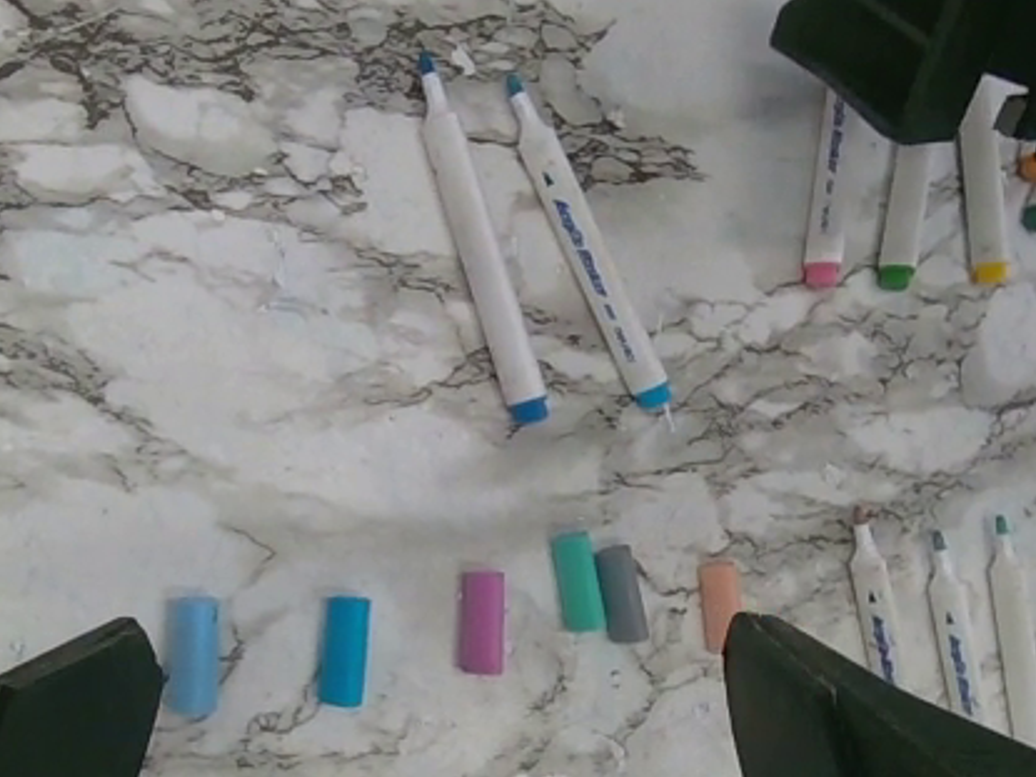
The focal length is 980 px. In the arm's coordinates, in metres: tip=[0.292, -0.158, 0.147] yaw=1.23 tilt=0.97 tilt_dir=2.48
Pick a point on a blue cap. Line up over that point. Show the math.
Blue cap: at (345, 628)
Where the gripper would land: (255, 593)
Offset right in the picture: about 0.024 m
Offset up in the picture: about -0.010 m
Picture right, in the arm's axes = (cos(yaw), sin(yaw)) = (cos(1.23), sin(1.23)) = (0.334, 0.942)
Picture up, in the arm's axes = (-sin(yaw), cos(yaw)) = (-0.942, 0.334)
Move = offset right * picture right + offset up * picture up = 0.024 * (0.334, 0.942) + (-0.010) * (-0.942, 0.334) = (0.017, 0.019) m
Goal = tip + move = (0.292, -0.158) + (0.017, 0.019) = (0.309, -0.139) m
Length of the move = sqrt(0.017^2 + 0.019^2) = 0.025 m
Lined up to begin with (within 0.02 m)? 0.025 >= 0.02, so no
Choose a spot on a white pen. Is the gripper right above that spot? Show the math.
White pen: at (473, 233)
Where the gripper would land: (255, 593)
Offset right in the picture: about 0.062 m
Offset up in the picture: about 0.106 m
Picture right, in the arm's axes = (cos(yaw), sin(yaw)) = (cos(1.23), sin(1.23)) = (0.334, 0.942)
Picture up, in the arm's axes = (-sin(yaw), cos(yaw)) = (-0.942, 0.334)
Move = offset right * picture right + offset up * picture up = 0.062 * (0.334, 0.942) + 0.106 * (-0.942, 0.334) = (-0.079, 0.094) m
Goal = tip + move = (0.292, -0.158) + (-0.079, 0.094) = (0.213, -0.064) m
Length of the move = sqrt((-0.079)^2 + 0.094^2) = 0.123 m
Lined up (within 0.02 m)? 0.123 >= 0.02, so no
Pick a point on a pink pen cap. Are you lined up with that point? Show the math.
Pink pen cap: at (480, 653)
Where the gripper would land: (255, 593)
Offset right in the picture: about 0.064 m
Offset up in the picture: about -0.020 m
Picture right, in the arm's axes = (cos(yaw), sin(yaw)) = (cos(1.23), sin(1.23)) = (0.334, 0.942)
Picture up, in the arm's axes = (-sin(yaw), cos(yaw)) = (-0.942, 0.334)
Move = offset right * picture right + offset up * picture up = 0.064 * (0.334, 0.942) + (-0.020) * (-0.942, 0.334) = (0.040, 0.054) m
Goal = tip + move = (0.292, -0.158) + (0.040, 0.054) = (0.332, -0.104) m
Length of the move = sqrt(0.040^2 + 0.054^2) = 0.067 m
Lined up (within 0.02 m)? 0.067 >= 0.02, so no
